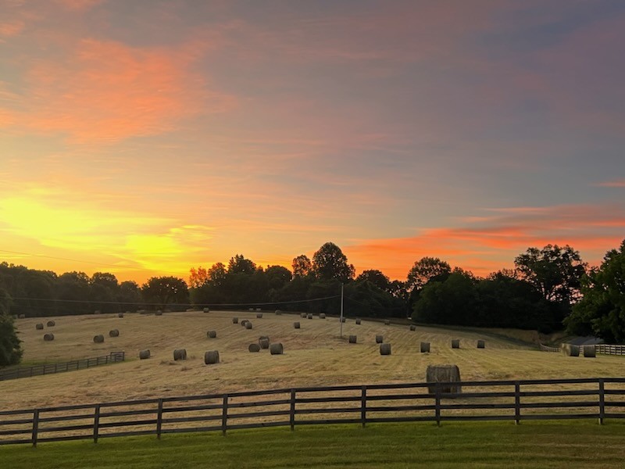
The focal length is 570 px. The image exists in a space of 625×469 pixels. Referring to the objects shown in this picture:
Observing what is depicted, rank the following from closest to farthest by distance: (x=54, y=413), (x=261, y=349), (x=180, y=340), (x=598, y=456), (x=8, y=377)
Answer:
(x=598, y=456) → (x=54, y=413) → (x=8, y=377) → (x=261, y=349) → (x=180, y=340)

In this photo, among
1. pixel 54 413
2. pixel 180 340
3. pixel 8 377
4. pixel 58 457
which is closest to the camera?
pixel 58 457

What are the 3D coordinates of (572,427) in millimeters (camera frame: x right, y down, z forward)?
(8206, 6084, 18109)

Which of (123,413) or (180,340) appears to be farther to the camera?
(180,340)

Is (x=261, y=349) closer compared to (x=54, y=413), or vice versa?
(x=54, y=413)

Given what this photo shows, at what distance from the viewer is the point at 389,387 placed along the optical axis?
19578mm

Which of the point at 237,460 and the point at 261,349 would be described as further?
the point at 261,349

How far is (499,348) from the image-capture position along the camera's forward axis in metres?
67.5

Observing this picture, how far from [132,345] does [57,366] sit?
1631 centimetres

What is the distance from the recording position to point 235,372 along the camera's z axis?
39812 millimetres

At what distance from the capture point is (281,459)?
16.8 m

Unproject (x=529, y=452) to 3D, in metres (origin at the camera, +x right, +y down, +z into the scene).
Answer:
(6.02, 6.07, 15.93)

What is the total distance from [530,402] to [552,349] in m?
49.2

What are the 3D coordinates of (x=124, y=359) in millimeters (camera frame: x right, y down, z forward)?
(-18488, 12338, 56406)

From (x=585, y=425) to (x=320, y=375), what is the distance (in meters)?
19.5

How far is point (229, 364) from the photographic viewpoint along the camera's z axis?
45094mm

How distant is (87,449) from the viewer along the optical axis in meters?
19.7

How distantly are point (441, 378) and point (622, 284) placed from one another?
60.0m

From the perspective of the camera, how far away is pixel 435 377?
25.6 metres

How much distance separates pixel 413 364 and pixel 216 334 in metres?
35.0

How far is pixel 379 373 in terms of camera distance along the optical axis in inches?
1446

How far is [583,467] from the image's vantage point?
14.6 m

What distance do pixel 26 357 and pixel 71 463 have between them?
2002 inches
